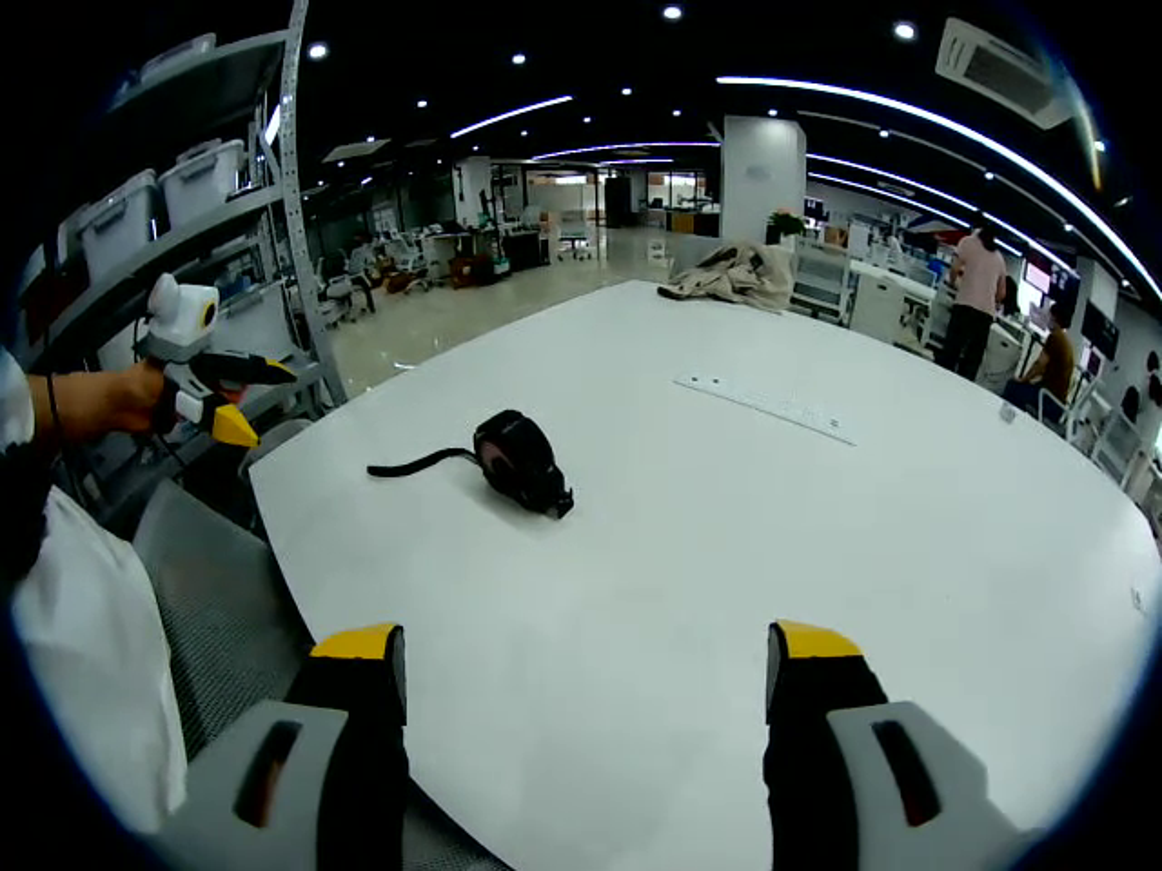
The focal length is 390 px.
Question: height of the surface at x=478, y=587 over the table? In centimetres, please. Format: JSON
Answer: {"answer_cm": 0.0}

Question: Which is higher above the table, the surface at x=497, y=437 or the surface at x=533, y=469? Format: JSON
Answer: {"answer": "surface at x=497, y=437"}

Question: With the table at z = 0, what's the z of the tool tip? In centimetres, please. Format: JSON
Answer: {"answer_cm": 15.0}

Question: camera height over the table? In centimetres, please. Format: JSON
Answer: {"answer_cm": 27.5}

